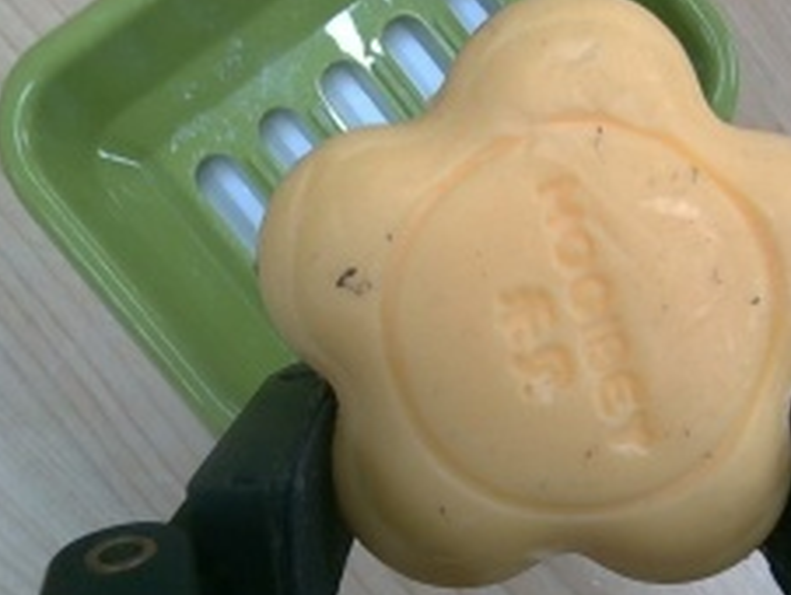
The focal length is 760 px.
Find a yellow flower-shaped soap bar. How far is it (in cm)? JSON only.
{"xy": [565, 260], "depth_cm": 6.6}
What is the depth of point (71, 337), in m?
0.17
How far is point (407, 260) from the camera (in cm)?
6.8
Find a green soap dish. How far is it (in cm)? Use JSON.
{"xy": [169, 99], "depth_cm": 15.9}
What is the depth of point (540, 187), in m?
0.07
